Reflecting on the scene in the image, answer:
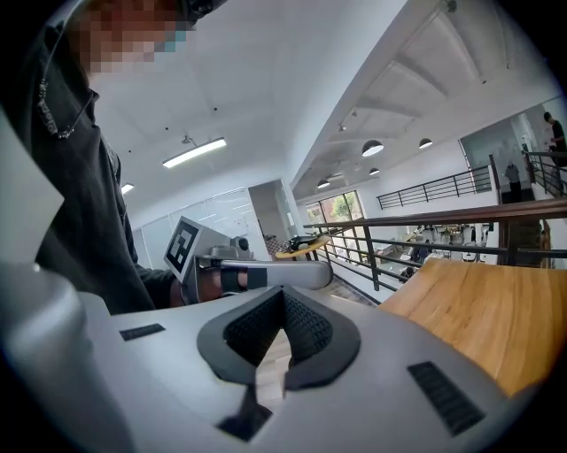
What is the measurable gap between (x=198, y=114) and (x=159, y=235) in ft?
9.915

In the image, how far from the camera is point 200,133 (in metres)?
2.270

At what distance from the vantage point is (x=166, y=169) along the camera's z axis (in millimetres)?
2694

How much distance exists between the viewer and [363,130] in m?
3.503

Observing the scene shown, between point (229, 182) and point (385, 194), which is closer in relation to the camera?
point (229, 182)

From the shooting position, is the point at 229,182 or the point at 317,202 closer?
the point at 229,182

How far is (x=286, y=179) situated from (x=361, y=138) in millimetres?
3461

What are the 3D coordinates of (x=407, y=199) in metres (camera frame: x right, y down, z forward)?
(5.556, -1.078, 4.703)

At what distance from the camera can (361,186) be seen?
625.6 cm

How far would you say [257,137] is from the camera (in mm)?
2991

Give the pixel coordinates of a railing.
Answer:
(426, 221)

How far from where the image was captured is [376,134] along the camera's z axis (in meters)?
3.768

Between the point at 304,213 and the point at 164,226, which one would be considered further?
the point at 304,213

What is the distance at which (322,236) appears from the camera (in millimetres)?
2213

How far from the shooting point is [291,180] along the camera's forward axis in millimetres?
3132

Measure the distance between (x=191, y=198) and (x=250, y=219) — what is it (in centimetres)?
159.2

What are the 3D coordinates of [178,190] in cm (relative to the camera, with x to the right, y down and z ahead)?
(-270.0, -84.3, 286.8)

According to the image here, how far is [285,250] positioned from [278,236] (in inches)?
115.52
